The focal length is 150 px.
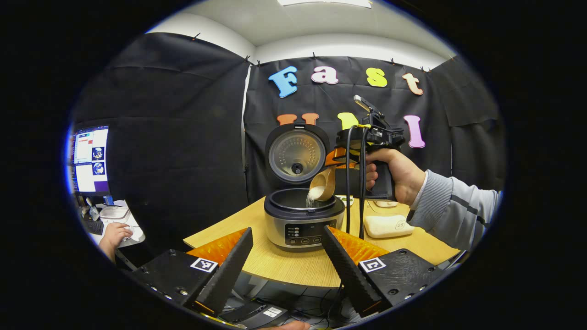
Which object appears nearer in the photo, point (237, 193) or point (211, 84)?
point (211, 84)

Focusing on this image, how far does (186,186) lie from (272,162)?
67.5 cm

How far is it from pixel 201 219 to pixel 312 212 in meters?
0.90

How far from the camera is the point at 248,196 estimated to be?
1169 mm

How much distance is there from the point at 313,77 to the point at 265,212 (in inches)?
46.13

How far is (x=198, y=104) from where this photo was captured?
2.424ft

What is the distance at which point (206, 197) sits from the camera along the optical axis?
0.87m

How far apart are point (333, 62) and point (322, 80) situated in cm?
27.8

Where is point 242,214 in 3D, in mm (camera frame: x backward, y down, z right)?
(-593, 241, -222)

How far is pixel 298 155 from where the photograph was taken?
19.42 inches

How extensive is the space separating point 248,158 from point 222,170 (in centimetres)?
24.4

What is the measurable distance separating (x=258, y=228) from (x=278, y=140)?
1.173ft

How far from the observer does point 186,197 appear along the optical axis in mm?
737

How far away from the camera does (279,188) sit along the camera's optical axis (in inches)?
20.19

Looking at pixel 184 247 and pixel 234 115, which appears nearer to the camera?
pixel 184 247

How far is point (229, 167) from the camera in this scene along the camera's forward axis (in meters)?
1.03

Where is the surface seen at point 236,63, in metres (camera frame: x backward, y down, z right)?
(-0.900, -1.016, -0.481)

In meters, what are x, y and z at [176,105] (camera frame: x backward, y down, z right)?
(-0.605, -0.419, -0.700)

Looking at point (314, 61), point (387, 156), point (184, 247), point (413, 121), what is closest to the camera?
point (387, 156)

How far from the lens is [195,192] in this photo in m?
0.80

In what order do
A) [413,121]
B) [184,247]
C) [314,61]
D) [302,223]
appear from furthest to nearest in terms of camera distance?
[314,61], [413,121], [184,247], [302,223]

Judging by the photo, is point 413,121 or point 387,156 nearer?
point 387,156

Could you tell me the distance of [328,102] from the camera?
3.201ft
